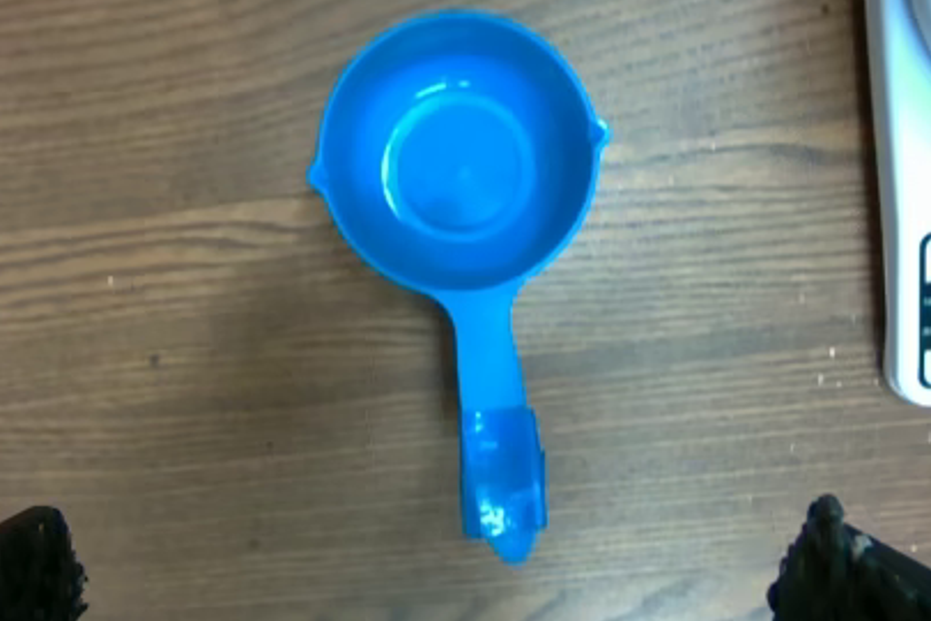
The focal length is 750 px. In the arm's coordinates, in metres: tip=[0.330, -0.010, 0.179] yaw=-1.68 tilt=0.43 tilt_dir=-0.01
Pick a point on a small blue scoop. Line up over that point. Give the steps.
Small blue scoop: at (458, 162)
Where the gripper would land: (459, 384)
Gap right in the picture ≈ -0.002 m
Gap up in the picture ≈ 0.074 m
Picture right, in the arm's axes = (cos(yaw), sin(yaw)) = (cos(-1.68), sin(-1.68)) = (-0.109, -0.994)
Picture up, in the arm's axes = (-sin(yaw), cos(yaw)) = (0.994, -0.109)
Move = gap right × picture right + gap up × picture up = -0.002 × (-0.109, -0.994) + 0.074 × (0.994, -0.109) = (0.074, -0.006) m
Goal = tip + move = (0.330, -0.010) + (0.074, -0.006) = (0.404, -0.016) m
Length of the move = √(0.074² + (-0.006)²) = 0.074 m
Already lined up (within 0.02 m)? 0.074 ≥ 0.02, so no
